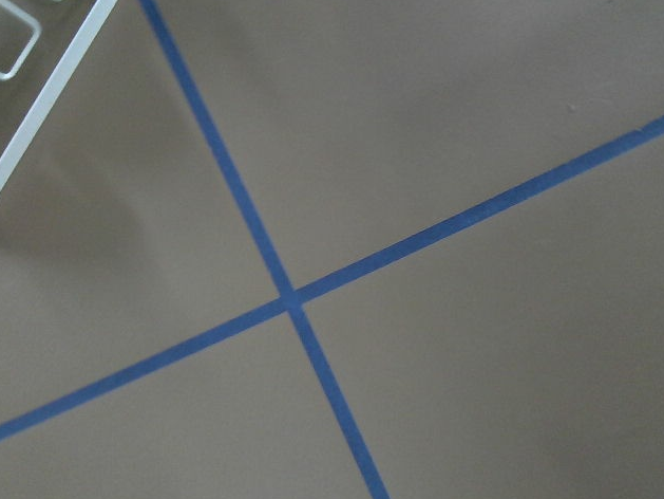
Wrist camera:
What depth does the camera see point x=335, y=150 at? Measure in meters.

0.31m.

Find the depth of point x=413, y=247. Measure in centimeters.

30cm.

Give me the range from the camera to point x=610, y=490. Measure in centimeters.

28cm.

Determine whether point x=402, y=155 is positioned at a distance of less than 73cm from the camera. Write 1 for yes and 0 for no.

1

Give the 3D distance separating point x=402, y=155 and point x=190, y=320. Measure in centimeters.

17cm.

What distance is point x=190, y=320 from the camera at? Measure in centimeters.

31cm.

